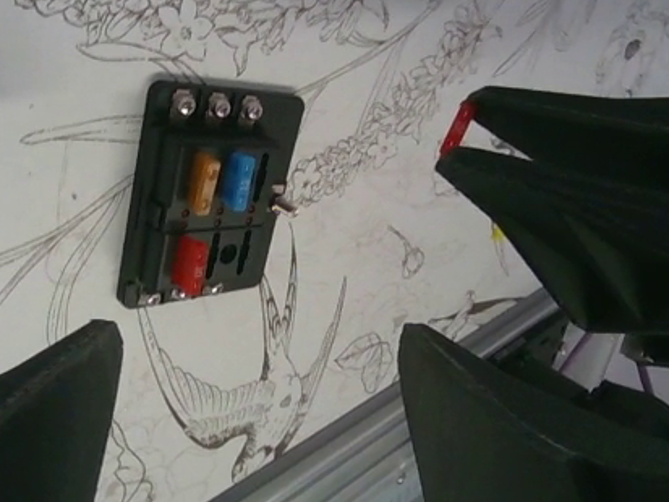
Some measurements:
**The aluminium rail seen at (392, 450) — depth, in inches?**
19.0

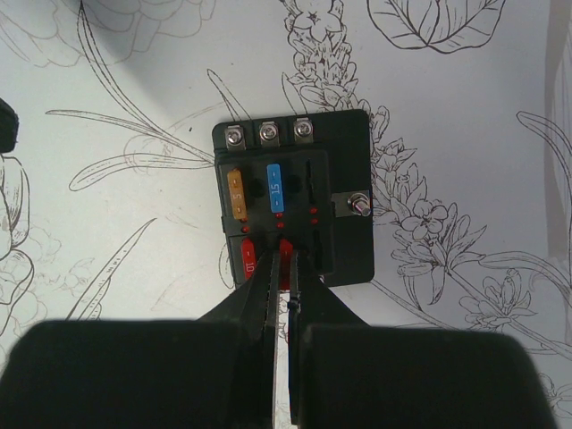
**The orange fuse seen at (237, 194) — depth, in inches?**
5.5

